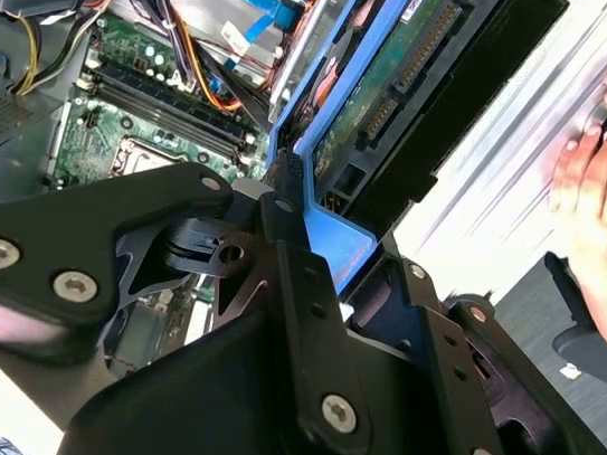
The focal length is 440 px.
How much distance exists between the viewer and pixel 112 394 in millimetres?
61

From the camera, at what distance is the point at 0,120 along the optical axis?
0.332 m

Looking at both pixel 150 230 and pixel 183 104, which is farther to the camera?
pixel 183 104

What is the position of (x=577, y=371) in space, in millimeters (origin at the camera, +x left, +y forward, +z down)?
(-1162, 1886, 612)

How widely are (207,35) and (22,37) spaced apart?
0.157 metres

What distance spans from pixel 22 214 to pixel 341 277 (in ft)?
0.296

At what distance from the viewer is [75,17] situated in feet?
1.177

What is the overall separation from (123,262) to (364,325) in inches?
2.77

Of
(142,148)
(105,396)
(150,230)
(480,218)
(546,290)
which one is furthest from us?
(546,290)

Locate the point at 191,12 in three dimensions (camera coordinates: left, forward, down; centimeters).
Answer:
(9.5, 37.1, -18.2)

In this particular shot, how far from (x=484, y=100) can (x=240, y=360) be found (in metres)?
0.093

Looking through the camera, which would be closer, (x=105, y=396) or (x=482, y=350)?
(x=105, y=396)

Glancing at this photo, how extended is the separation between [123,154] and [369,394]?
389mm

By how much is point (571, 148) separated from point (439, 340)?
0.425 m

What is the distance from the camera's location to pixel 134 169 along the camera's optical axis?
0.417 metres

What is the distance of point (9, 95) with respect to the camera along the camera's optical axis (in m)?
0.365

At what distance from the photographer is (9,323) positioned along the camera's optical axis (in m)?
0.062

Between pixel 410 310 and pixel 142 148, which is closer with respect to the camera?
pixel 410 310

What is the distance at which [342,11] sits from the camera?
0.758ft

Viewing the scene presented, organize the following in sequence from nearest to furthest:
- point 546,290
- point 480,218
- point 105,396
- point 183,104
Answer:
point 105,396
point 183,104
point 480,218
point 546,290

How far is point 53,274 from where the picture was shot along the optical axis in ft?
0.223

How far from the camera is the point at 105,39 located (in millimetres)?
364

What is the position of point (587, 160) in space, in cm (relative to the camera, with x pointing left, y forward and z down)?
(-26.9, 42.2, -6.4)
